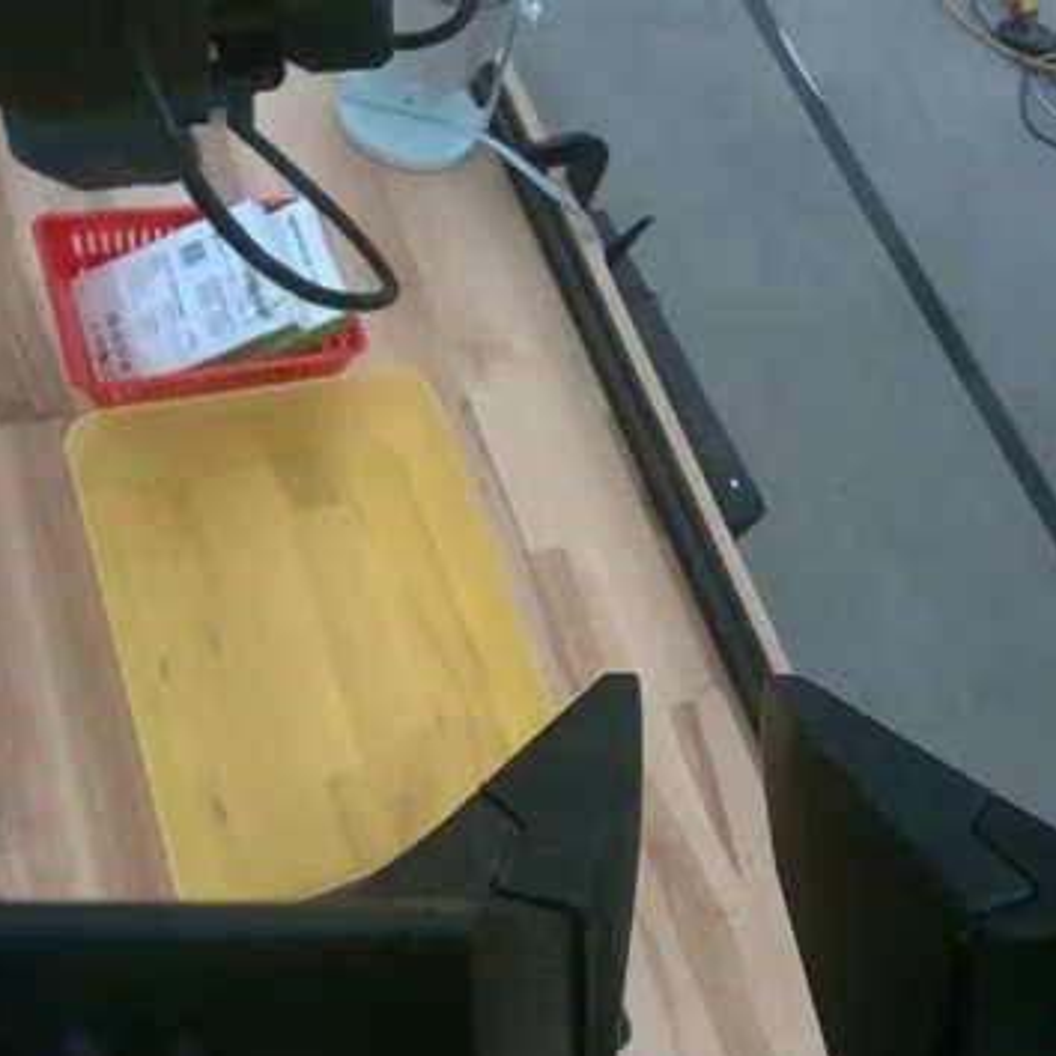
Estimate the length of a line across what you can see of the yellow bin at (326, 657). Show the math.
Physical span ≈ 20.1 cm
Edges: (125, 673), (501, 579)
Span in the image = √((501 − 125)² + (673 − 579)²) = 388 px
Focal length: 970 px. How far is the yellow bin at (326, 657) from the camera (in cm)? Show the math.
Distance from the camera = focal length × physical span ÷ span in the image = 970 × 20.1 ÷ 388 = 50.2 cm
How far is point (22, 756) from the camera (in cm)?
45.4
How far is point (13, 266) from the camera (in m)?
0.556
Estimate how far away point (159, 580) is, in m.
0.510
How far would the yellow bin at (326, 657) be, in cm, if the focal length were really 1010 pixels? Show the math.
Distance from the camera = focal length × physical span ÷ span in the image = 1010 × 20.1 ÷ 388 = 52.3 cm
